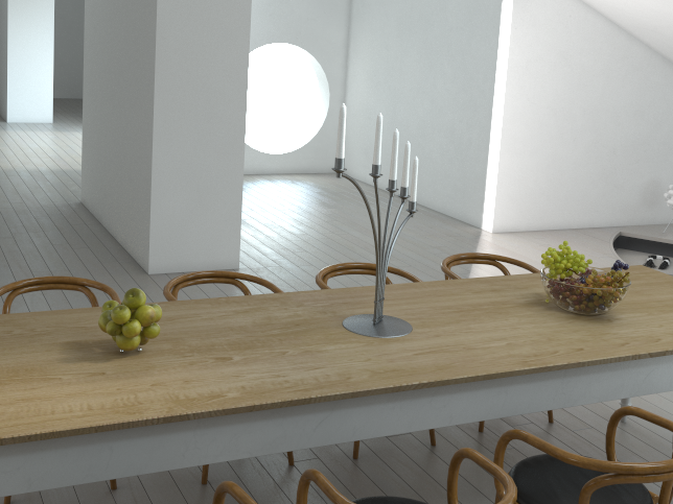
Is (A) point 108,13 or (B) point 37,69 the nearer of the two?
(A) point 108,13

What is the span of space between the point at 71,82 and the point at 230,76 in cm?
1313

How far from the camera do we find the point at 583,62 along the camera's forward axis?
29.2 ft

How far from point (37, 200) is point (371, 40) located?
4.32 m

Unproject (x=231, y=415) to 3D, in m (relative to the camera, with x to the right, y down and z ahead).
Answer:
(-0.31, 0.48, 2.79)

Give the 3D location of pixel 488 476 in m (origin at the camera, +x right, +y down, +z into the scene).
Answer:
(0.66, 0.97, 4.15)

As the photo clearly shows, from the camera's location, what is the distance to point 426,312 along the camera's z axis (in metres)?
3.73

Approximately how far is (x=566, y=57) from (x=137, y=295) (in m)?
6.75

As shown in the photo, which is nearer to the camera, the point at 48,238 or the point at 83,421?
the point at 83,421

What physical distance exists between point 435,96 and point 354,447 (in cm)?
609

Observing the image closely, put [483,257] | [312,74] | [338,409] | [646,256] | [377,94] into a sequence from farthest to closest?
[312,74] > [377,94] > [646,256] > [483,257] > [338,409]

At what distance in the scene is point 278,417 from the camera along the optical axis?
9.38 ft

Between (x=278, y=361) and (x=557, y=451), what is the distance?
0.93 meters

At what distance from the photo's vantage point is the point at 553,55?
28.7 ft

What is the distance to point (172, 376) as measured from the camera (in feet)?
9.62

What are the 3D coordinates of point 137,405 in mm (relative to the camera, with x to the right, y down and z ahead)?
(-571, 438, 2709)

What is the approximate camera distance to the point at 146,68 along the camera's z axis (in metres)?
6.67

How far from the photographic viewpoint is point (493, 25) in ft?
28.5

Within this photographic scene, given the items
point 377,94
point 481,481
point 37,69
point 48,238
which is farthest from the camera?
point 37,69

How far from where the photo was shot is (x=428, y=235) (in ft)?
28.4

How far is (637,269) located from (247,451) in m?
2.55

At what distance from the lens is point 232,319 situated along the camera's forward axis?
11.4 ft
